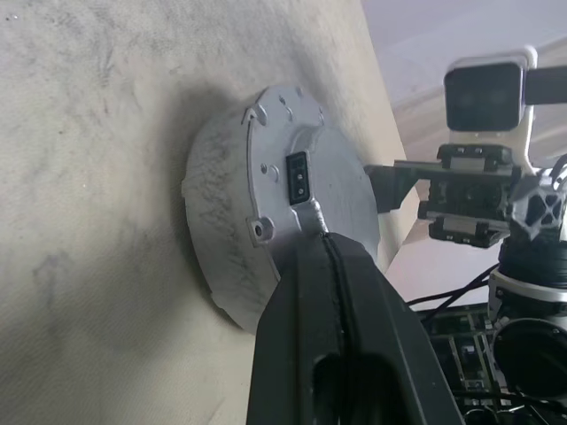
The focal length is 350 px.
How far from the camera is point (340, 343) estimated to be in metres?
0.061

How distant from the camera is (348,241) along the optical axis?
8.5cm

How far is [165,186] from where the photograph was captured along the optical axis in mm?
116

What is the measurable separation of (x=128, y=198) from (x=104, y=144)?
0.65 inches

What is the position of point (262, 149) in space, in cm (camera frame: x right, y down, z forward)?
(-0.6, -1.9, 10.4)

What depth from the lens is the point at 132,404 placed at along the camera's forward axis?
0.090m

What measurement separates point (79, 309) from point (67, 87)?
0.057 metres

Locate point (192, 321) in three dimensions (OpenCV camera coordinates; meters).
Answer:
(-0.030, 0.035, 0.114)

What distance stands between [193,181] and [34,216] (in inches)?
1.70

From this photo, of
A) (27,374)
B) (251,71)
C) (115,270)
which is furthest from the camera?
(251,71)

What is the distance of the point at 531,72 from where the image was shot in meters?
0.188

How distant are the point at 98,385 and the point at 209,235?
0.153 feet

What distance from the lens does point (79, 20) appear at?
0.319 feet

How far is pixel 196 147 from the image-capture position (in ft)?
0.380

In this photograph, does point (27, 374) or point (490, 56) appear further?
point (490, 56)

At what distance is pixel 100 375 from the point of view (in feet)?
0.276

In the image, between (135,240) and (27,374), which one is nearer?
(27,374)

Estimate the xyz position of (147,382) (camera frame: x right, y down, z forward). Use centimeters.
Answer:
(-3.7, 4.6, 9.5)

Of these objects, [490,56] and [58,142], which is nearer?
[58,142]

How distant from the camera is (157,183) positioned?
0.113 metres

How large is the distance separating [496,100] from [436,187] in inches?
2.26

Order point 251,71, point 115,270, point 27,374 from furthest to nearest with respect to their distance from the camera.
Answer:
1. point 251,71
2. point 115,270
3. point 27,374
